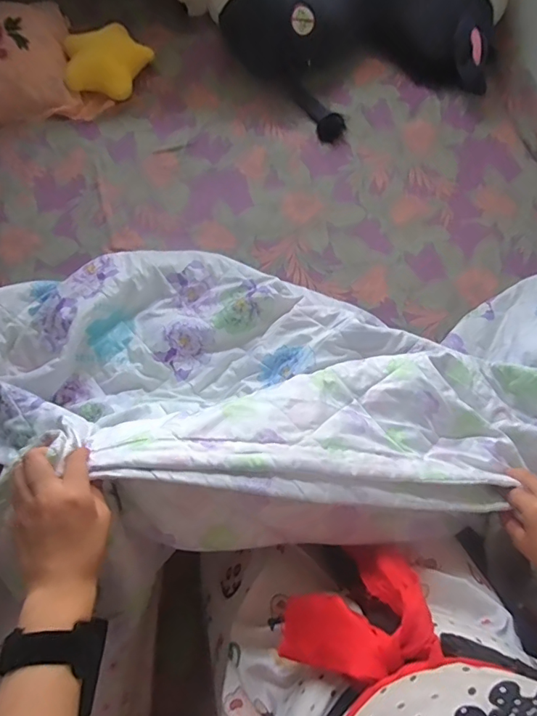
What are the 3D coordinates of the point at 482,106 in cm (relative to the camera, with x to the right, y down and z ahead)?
(51.0, -60.0, 111.3)

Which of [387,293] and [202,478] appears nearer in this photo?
[202,478]

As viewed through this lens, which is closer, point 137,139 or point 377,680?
point 377,680

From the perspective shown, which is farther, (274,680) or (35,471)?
(274,680)

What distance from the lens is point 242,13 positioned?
42.68 inches

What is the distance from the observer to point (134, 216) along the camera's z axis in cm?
97.8

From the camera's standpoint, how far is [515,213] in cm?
99.2

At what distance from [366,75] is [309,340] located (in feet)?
2.63

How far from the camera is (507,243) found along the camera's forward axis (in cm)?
95.5

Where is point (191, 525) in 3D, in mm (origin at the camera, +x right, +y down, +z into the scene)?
(-80, 174, 484)

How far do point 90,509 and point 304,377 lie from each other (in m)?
0.27

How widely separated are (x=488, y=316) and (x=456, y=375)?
0.916ft

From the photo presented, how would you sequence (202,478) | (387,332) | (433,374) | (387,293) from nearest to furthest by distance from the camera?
1. (202,478)
2. (433,374)
3. (387,332)
4. (387,293)

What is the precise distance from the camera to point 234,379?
75.7cm

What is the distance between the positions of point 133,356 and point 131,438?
1.119 feet

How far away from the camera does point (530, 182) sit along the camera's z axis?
1.03 m

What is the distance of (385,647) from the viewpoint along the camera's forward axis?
364 mm

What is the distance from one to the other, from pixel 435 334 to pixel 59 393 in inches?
26.64

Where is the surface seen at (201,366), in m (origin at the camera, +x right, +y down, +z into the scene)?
(-0.112, 0.014, 0.777)

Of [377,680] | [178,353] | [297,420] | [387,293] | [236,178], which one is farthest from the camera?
[236,178]

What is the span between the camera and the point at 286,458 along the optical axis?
471mm

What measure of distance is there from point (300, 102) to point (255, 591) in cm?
105.1

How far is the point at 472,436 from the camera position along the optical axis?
60.3 centimetres
